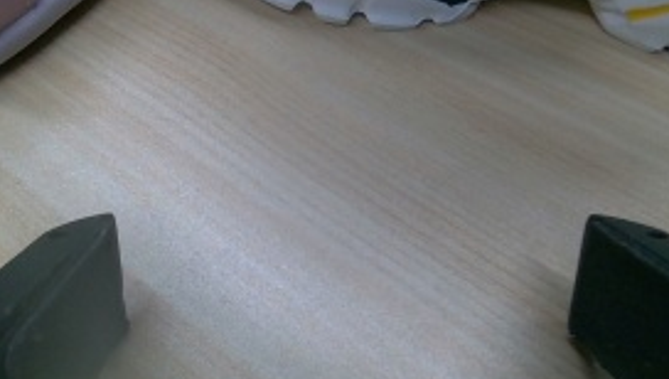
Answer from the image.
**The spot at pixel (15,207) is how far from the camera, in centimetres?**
Approximately 10.8 centimetres.

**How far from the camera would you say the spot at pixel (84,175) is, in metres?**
Approximately 0.113 metres.

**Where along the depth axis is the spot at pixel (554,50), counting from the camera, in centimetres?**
Approximately 13.8 centimetres.

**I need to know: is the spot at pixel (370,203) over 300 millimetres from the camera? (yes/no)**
No.

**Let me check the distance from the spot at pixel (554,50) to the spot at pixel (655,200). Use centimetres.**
Approximately 4.4 centimetres.

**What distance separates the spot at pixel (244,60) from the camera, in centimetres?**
Approximately 13.1 centimetres.

